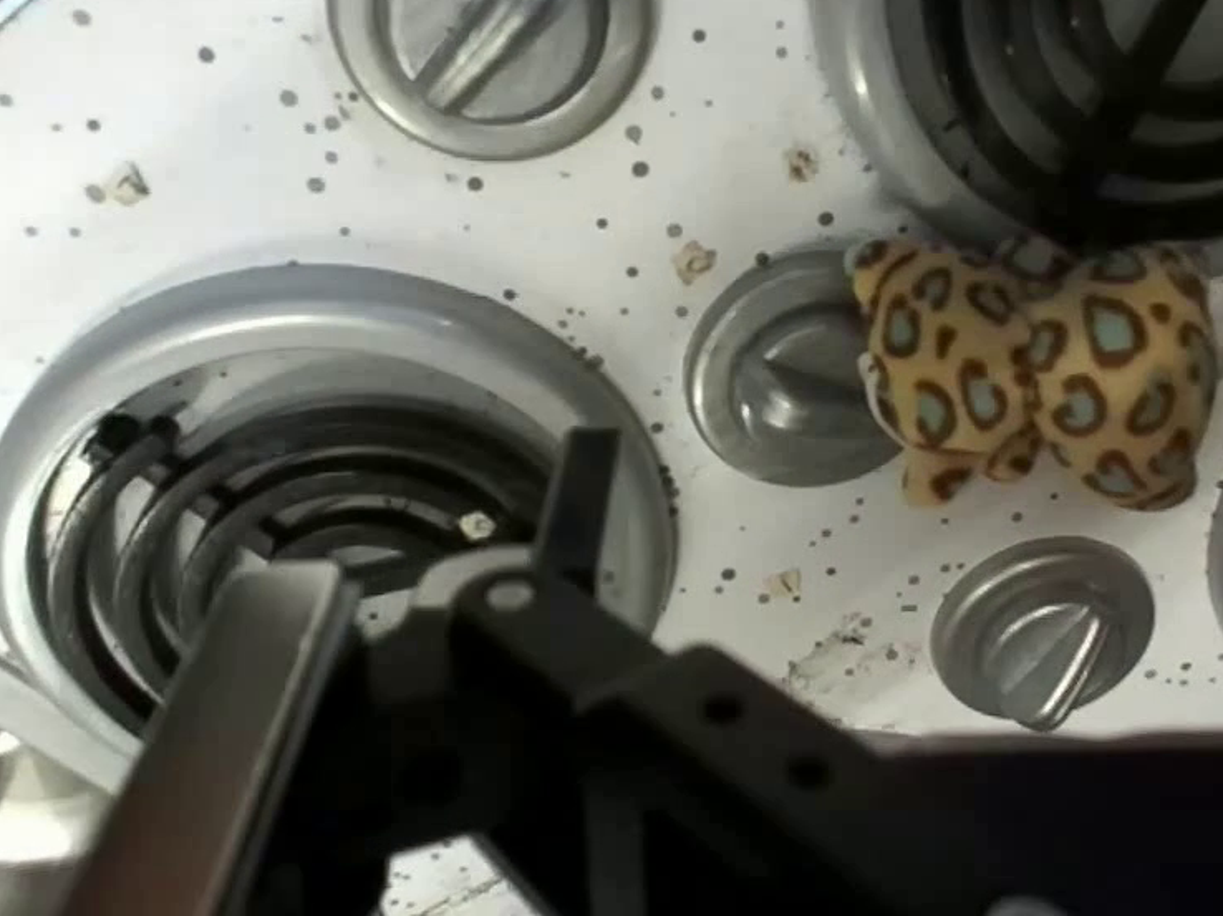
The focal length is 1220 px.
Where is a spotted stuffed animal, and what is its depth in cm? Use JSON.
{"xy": [1038, 350], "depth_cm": 20.7}
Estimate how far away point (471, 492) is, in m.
0.235
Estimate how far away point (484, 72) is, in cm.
19.5
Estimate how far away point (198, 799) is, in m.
0.082
